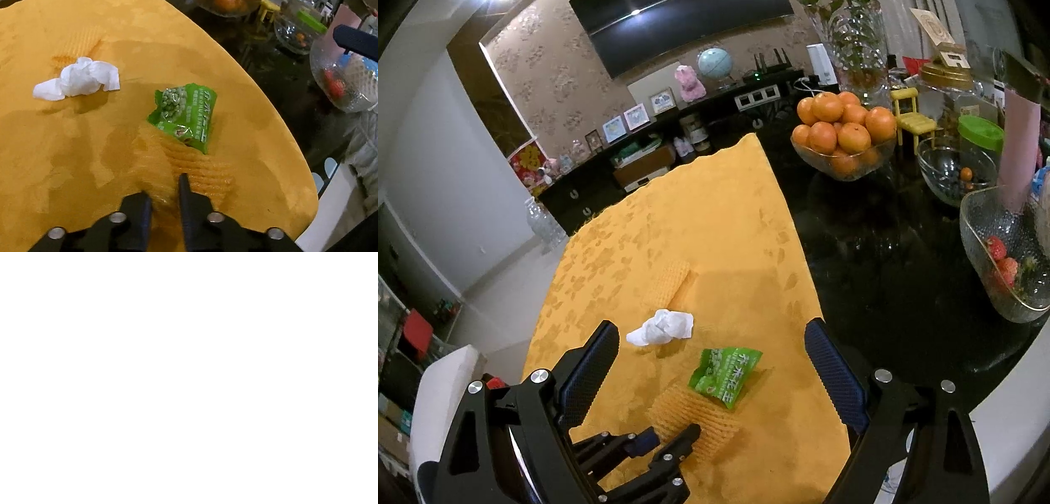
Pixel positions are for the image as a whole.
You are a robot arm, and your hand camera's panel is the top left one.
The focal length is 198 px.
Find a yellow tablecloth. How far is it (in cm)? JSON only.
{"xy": [4, 159], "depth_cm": 12.0}
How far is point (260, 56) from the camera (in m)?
0.295
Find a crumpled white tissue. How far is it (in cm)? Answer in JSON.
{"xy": [79, 78], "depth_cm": 15.5}
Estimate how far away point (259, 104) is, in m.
0.187
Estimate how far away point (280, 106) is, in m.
0.219
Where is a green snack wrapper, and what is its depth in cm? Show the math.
Pixel: (186, 115)
Edge pixels: (156, 108), (210, 121)
Size in the image = √((210 − 156)² + (121 − 108)²) = 56 px
Real size ≈ 4.5 cm
Depth = focal length × real size / size in the image = 198 × 4.5 / 56 = 15.9 cm
